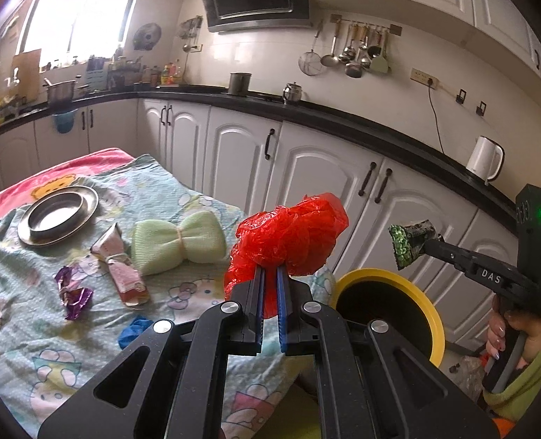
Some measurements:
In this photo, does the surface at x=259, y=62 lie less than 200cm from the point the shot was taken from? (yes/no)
yes
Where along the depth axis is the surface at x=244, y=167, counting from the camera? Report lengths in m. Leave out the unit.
0.935
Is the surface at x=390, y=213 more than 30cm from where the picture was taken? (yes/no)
yes
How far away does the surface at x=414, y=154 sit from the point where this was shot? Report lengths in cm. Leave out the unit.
53.3
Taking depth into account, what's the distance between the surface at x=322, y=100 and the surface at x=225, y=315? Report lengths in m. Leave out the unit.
1.349
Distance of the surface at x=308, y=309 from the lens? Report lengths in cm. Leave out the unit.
7.7
